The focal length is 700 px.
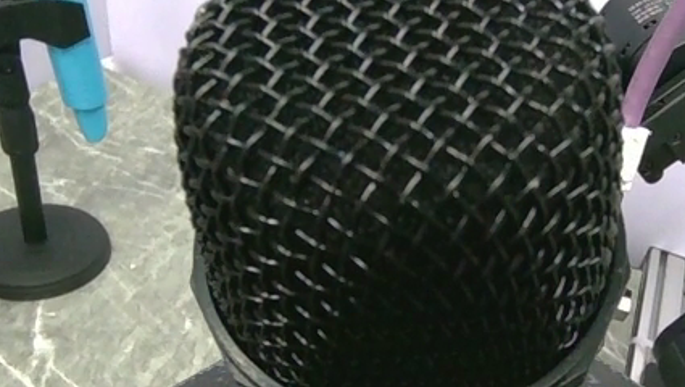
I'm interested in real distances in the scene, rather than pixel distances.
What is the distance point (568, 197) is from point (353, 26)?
2.6 centimetres

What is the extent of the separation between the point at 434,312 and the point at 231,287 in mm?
22

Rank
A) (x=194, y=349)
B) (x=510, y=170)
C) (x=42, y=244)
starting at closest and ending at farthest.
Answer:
(x=510, y=170) < (x=194, y=349) < (x=42, y=244)

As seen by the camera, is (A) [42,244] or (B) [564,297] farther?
(A) [42,244]

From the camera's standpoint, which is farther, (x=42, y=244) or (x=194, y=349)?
(x=42, y=244)

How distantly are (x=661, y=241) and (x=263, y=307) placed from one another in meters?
0.764

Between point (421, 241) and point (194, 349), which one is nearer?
point (421, 241)

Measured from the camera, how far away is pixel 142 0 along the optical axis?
0.890 meters

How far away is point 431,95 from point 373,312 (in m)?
0.021

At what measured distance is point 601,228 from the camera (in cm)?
7.0

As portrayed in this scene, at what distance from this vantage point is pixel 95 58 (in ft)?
1.811

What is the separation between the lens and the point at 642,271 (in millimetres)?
716

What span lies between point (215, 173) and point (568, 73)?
35 millimetres

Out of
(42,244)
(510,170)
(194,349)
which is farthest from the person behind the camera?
(42,244)

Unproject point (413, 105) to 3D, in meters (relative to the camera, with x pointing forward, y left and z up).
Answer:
(0.063, -0.007, 0.008)

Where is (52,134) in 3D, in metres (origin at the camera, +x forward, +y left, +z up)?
(0.784, 0.294, 0.059)

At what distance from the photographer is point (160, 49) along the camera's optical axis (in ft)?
3.002

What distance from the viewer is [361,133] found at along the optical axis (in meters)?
0.063

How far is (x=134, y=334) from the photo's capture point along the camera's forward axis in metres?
0.577

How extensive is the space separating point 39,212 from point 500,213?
606 millimetres

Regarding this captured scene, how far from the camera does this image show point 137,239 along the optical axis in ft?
2.188

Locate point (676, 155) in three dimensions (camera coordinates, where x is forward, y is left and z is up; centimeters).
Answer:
(28.4, -14.5, 1.7)

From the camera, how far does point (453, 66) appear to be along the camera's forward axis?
6.4cm
